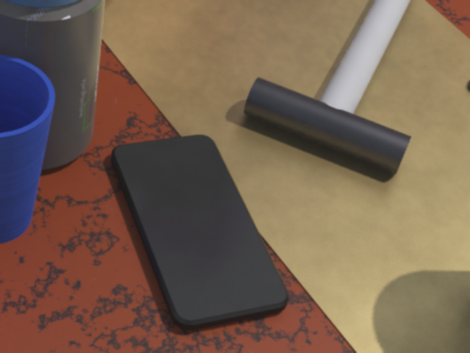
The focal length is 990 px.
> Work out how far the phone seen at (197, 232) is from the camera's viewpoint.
roughly 23 inches
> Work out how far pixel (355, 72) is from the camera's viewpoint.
roughly 27 inches
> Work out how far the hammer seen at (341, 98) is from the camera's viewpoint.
roughly 26 inches
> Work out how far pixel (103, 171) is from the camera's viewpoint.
roughly 24 inches
